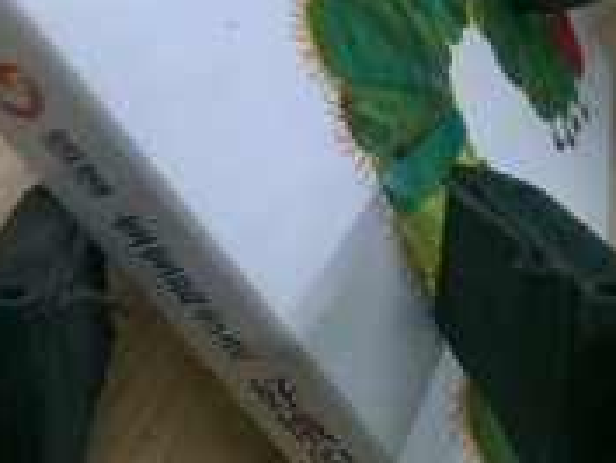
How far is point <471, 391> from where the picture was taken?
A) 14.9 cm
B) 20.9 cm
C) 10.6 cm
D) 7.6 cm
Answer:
C
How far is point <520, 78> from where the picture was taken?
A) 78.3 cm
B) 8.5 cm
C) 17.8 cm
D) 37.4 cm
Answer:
C
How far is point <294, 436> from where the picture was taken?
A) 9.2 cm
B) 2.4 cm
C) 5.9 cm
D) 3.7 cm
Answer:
A
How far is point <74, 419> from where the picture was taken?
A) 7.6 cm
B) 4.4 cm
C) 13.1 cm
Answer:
A
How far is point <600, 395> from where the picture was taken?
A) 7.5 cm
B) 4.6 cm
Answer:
A
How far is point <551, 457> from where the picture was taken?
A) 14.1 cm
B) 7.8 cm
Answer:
B
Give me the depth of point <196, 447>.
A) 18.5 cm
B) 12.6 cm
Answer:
B
